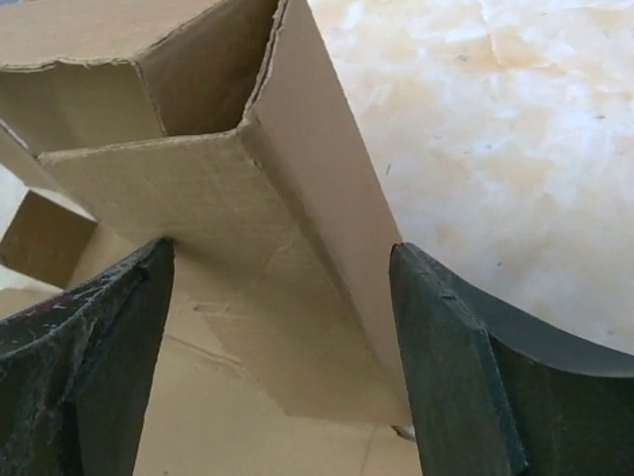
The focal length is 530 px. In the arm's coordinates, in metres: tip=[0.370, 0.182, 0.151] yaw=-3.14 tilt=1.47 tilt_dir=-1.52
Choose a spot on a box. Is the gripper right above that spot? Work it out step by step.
Box: pixel (183, 107)
Spot straight below the gripper: (276, 258)
Error right in the picture ≈ -0.003 m
Error up in the picture ≈ 0.020 m
Picture right, in the arm's axes = (cos(yaw), sin(yaw)) = (cos(-3.14), sin(-3.14)) = (-1.000, -0.002)
Picture up, in the arm's axes = (-sin(yaw), cos(yaw)) = (0.002, -1.000)
Move = error right · picture right + error up · picture up = -0.003 · (-1.000, -0.002) + 0.020 · (0.002, -1.000) = (0.003, -0.020) m
Goal = tip + move = (0.370, 0.182) + (0.003, -0.020) = (0.373, 0.162) m
Distance to move = √(0.003² + (-0.020)²) = 0.02022 m
Lined up (within 0.02 m)? 0.02022 ≥ 0.02, so no
